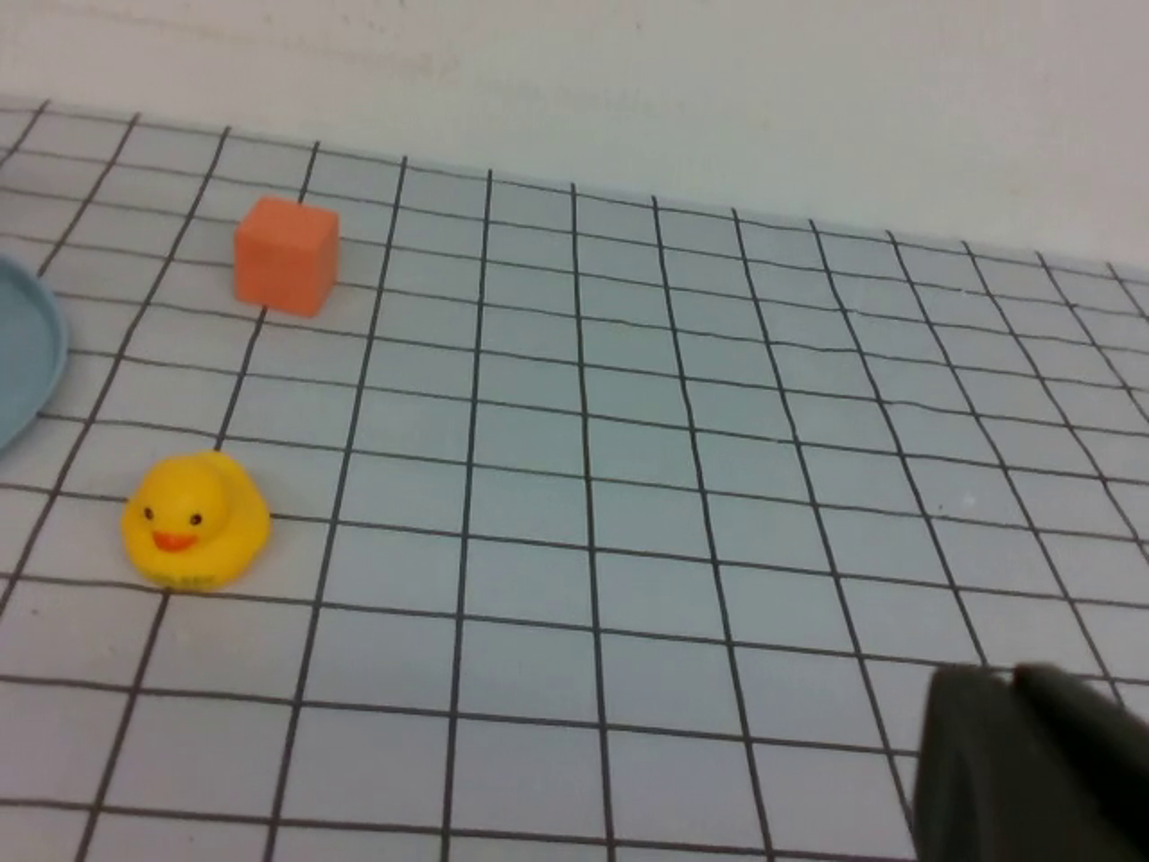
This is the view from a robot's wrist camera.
what depth is the orange block at
Use centimeters. Number only. -> 47.9
I'd like to know the width of the orange block. Use centimeters. Number only. -> 4.7
What's the minimum gripper opening that fits around the yellow duck? Use centimeters. Number only. -> 4.6
I'd like the distance from the camera to the yellow duck. Use centimeters. Number only. -> 35.1
